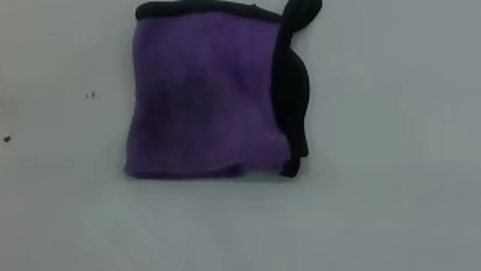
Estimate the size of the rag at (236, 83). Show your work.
True span ≈ 10.4 cm
Endpoints: (135, 77), (310, 88)
Span in the image = √((310 − 135)² + (88 − 77)²) = 175 px
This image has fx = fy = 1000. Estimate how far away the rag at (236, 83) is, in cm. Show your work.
Depth = focal length × true span / span in the image = 1000 × 10.4 / 175 = 59.4 cm
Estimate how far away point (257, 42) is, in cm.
60.4
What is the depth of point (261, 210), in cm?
55.5
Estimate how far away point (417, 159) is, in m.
0.571
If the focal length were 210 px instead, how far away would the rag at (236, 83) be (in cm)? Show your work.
Depth = focal length × true span / span in the image = 210 × 10.4 / 175 = 12.5 cm
